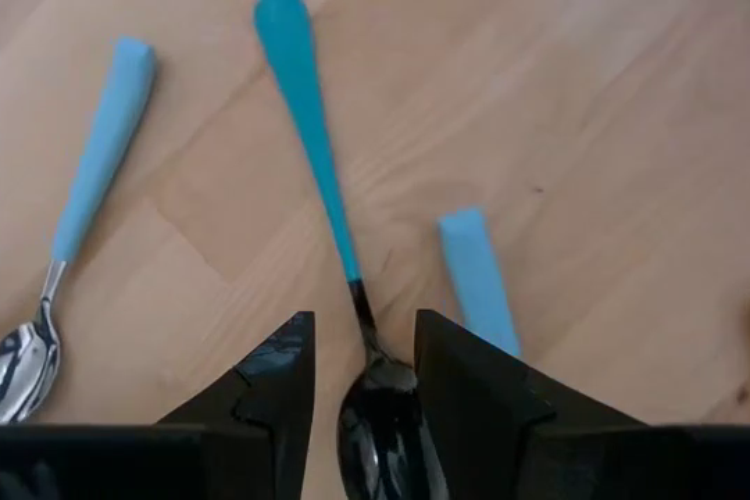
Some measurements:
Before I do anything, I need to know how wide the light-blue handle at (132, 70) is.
1.5 centimeters
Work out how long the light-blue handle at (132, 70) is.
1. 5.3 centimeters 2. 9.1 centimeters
2.
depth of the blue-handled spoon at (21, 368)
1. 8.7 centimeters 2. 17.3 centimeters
2.
